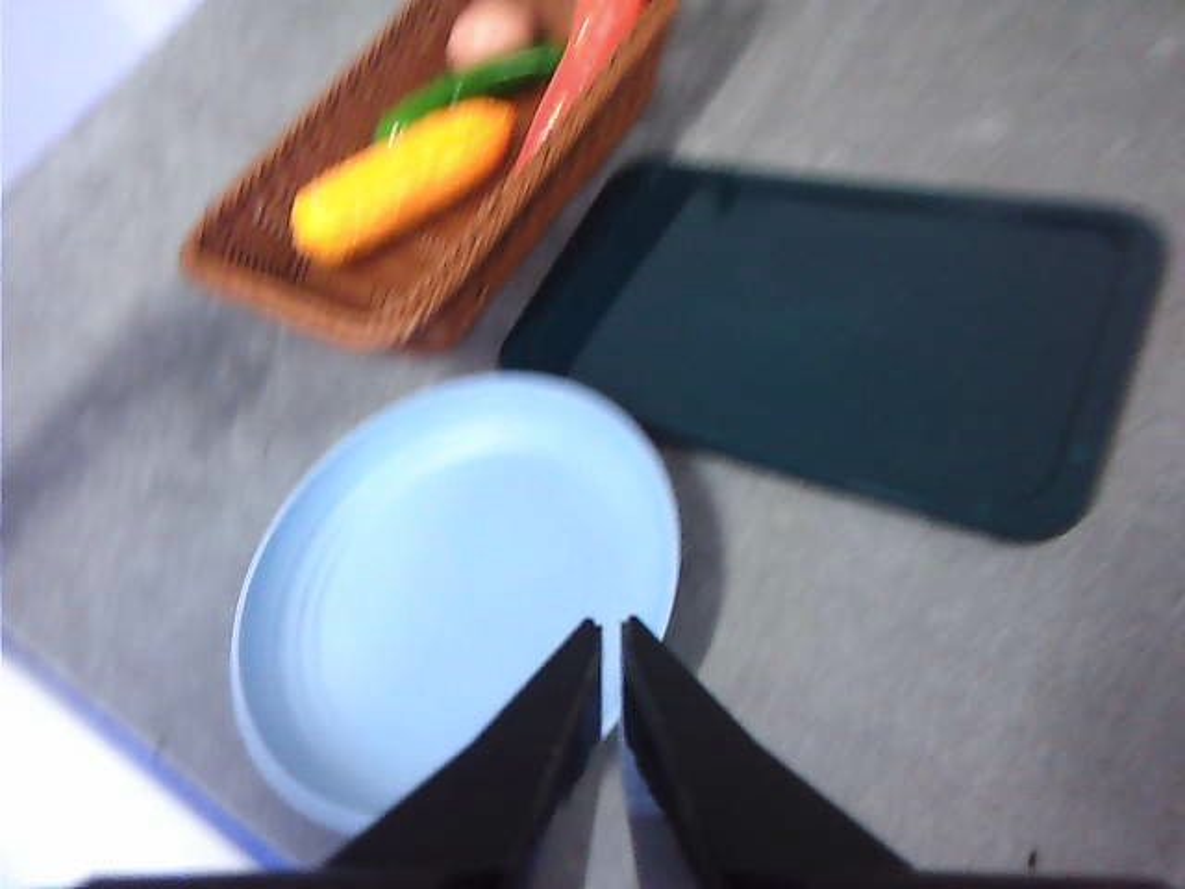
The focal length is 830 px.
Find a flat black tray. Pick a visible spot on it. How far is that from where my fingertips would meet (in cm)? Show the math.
Where the fingertips would meet: at (614, 642), depth ≈ 12.3 cm
Flat black tray: at (871, 332), depth ≈ 35.5 cm
Ahead = object depth - fingertip depth = 35.5 - 12.3 = 23.2 cm
Right of the fingertips ≈ 11.1 cm
Down from the fingertips ≈ -7.6 cm
Straight-line distance = √(ahead² + right² + down²) = √(23.2² + 11.1² + (-7.6)²) = 26.8 cm
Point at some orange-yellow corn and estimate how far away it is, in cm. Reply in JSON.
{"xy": [402, 178], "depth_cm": 45.0}
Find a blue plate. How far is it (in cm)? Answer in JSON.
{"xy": [454, 576], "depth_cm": 36.9}
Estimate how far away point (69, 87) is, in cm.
74.8
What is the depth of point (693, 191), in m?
0.437
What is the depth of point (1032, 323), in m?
0.333
